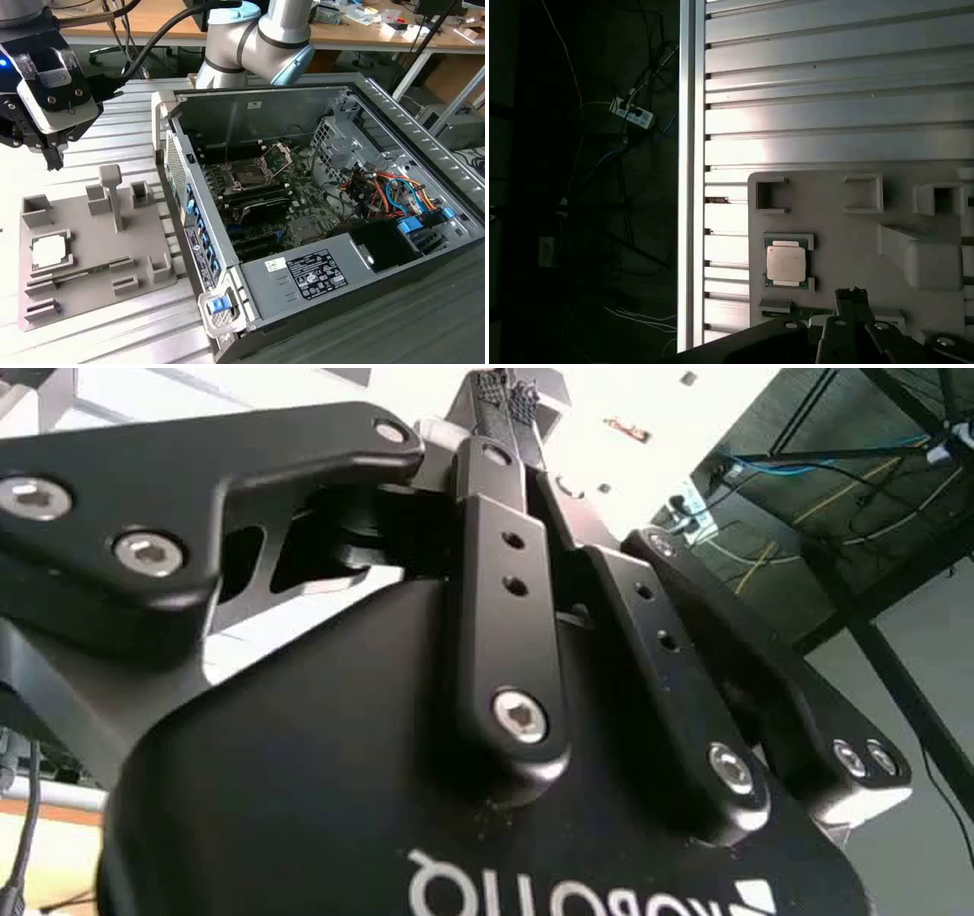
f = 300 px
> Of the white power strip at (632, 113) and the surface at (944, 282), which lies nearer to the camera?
surface at (944, 282)
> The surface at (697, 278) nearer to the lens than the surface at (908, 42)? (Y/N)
N.
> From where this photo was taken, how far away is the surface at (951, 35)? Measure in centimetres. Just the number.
28.7
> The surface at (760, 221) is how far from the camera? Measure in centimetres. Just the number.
34.1
